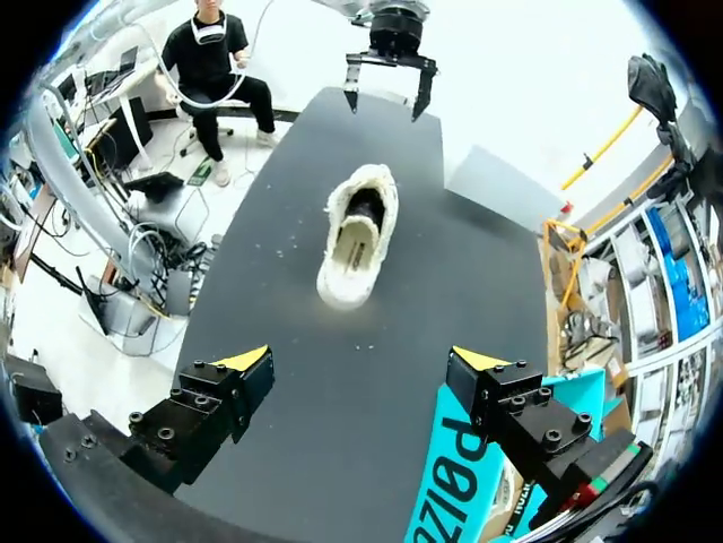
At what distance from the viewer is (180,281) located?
83.7cm

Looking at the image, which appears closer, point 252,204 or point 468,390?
point 468,390

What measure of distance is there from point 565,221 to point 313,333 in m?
2.440

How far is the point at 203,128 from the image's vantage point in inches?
34.68

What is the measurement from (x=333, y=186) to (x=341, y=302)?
22.6cm

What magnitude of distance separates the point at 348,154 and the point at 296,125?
6.61 inches

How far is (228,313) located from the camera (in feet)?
0.973

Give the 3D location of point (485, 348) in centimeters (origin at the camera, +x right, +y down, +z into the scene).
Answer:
(21.3, 14.0, 36.2)

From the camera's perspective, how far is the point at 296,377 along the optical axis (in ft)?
0.938

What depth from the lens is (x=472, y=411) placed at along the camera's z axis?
0.075 metres

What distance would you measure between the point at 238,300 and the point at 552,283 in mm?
2173

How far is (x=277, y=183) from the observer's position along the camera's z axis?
1.320ft

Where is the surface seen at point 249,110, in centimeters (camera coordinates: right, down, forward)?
(-90.7, -126.0, 142.8)

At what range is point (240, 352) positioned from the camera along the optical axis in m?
0.280

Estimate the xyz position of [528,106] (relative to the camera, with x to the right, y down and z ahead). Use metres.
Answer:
(1.130, -1.111, 1.052)

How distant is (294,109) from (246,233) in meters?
1.597

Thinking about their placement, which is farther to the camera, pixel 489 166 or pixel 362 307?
pixel 489 166

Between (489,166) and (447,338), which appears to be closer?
(447,338)

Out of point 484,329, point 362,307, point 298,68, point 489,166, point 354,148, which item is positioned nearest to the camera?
point 362,307

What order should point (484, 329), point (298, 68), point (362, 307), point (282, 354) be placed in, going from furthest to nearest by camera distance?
point (298, 68) → point (484, 329) → point (362, 307) → point (282, 354)

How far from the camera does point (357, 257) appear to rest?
1.156 ft

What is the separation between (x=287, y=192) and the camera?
39.9 centimetres

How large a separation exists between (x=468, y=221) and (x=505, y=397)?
47.3 centimetres
